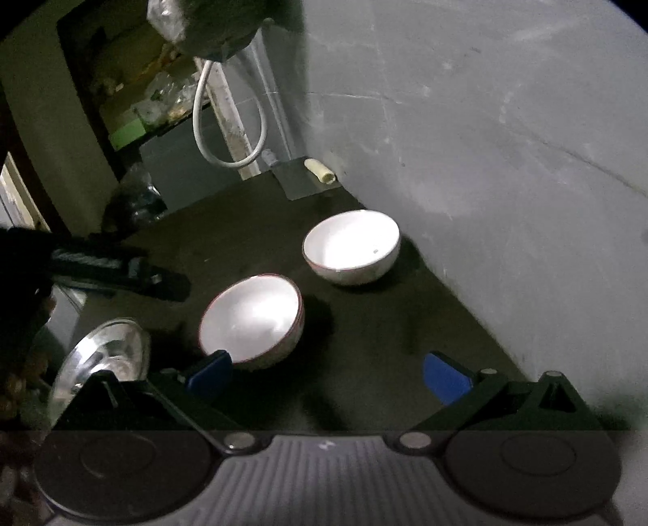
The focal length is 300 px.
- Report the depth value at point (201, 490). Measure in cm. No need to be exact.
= 4
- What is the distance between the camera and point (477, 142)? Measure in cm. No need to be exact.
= 13
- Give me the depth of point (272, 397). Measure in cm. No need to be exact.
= 20
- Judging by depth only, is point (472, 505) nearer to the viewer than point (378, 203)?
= yes
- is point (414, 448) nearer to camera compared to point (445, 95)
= yes
